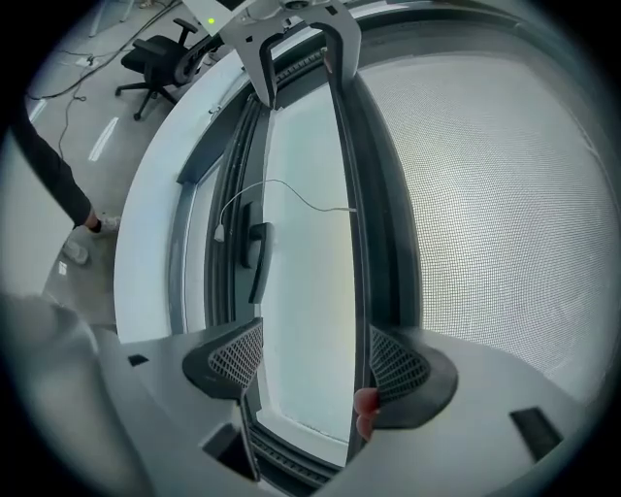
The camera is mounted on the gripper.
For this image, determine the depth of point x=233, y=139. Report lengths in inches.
9.9 inches
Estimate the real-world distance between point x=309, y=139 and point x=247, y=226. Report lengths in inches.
8.1 inches
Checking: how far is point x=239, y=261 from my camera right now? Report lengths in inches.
9.2 inches
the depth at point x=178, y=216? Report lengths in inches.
24.0 inches
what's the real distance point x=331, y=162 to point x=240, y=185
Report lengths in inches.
6.7 inches
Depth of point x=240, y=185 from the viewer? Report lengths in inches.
9.7 inches
